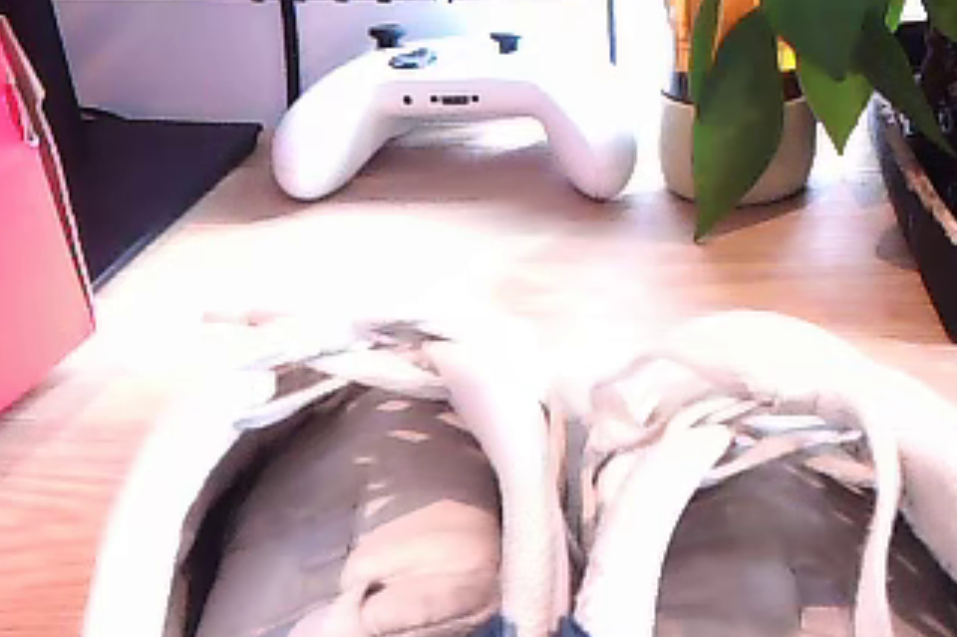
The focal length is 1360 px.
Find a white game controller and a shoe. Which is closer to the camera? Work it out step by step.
White game controller: pixel (414, 82), depth ≈ 57.5 cm
Shoe: pixel (832, 575), depth ≈ 24.3 cm
Depths: 24.3 < 57.5
Closer: shoe
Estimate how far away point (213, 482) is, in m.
0.259
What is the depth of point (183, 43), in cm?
61.2
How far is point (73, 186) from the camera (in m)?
0.590
